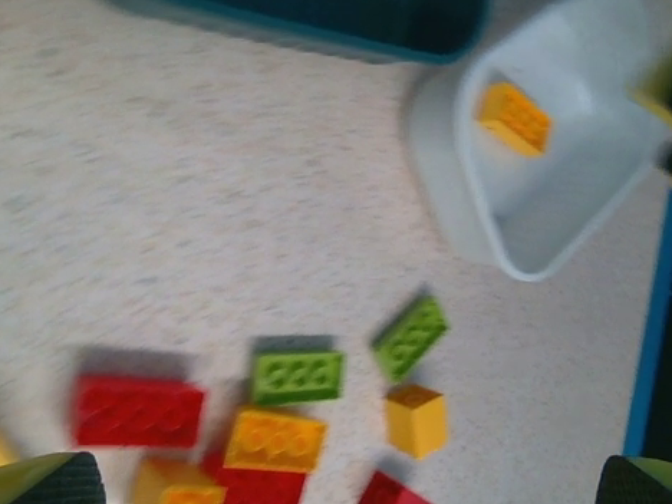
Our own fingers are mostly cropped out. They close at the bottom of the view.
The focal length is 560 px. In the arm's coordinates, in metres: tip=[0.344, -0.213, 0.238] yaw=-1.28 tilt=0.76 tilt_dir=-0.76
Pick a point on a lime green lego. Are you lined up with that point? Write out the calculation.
Lime green lego: at (286, 378)
Going straight down, the gripper lands at: (56, 304)
Gap right in the picture ≈ 0.122 m
Gap up in the picture ≈ -0.056 m
Picture right, in the arm's axes = (cos(yaw), sin(yaw)) = (cos(-1.28), sin(-1.28)) = (0.287, -0.958)
Picture up, in the arm's axes = (-sin(yaw), cos(yaw)) = (0.958, 0.287)
Move = gap right · picture right + gap up · picture up = 0.122 · (0.287, -0.958) + (-0.056) · (0.958, 0.287) = (-0.019, -0.133) m
New position = tip + move = (0.344, -0.213) + (-0.019, -0.133) = (0.325, -0.346) m
Length of the move = √((-0.019)² + (-0.133)²) = 0.134 m
Lined up (within 0.02 m)? 0.134 ≥ 0.02, so no
